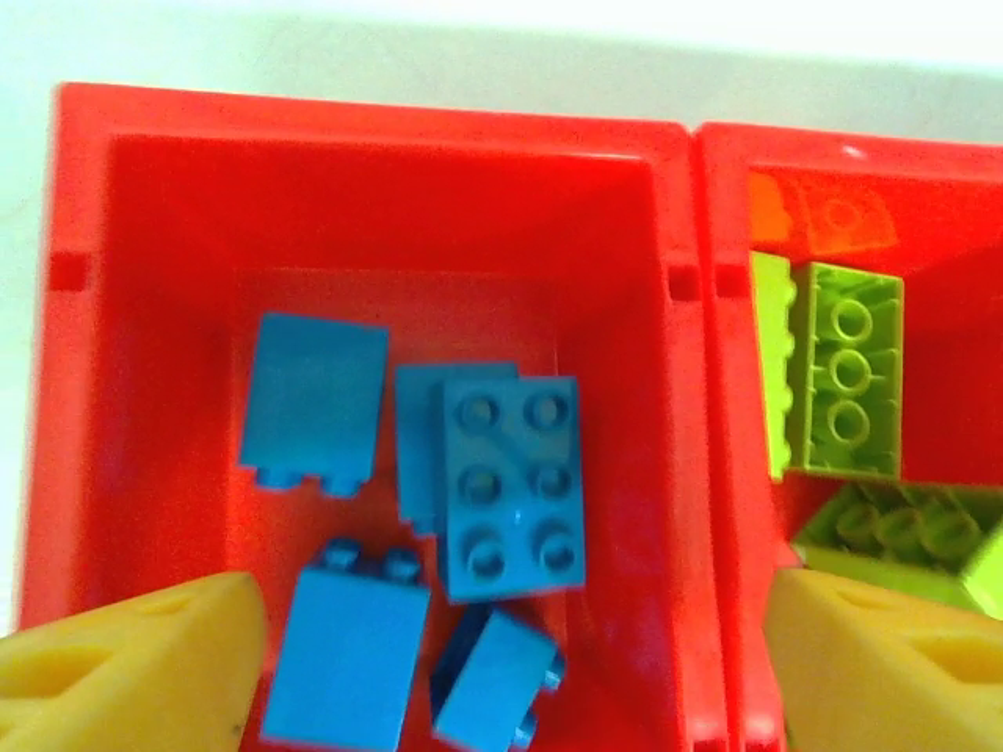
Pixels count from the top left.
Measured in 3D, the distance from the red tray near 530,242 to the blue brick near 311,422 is 75mm.
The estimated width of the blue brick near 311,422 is 30mm.
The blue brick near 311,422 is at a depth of 150mm.
